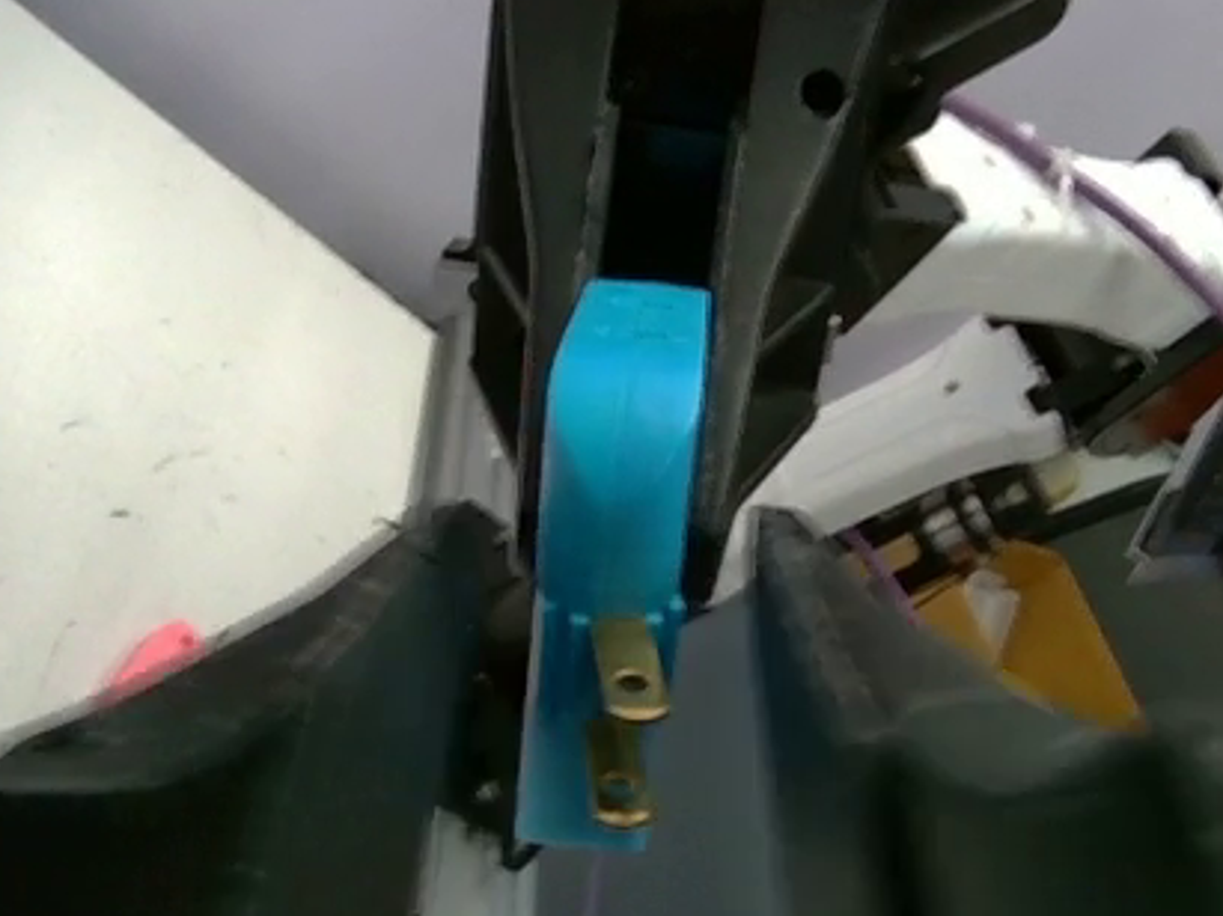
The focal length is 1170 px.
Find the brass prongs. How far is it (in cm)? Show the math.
Position in the image: (629, 700)
Edges: (621, 617), (638, 720)
Size in pixels = sqrt((638 - 621)^2 + (720 - 617)^2) = 104 px
Physical size: about 1.2 cm
Depth = focal length * physical size / size in pixels = 1170 * 1.2 / 104 = 13.5 cm
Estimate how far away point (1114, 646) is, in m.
1.626
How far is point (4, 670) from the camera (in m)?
0.437
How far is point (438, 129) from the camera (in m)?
0.753
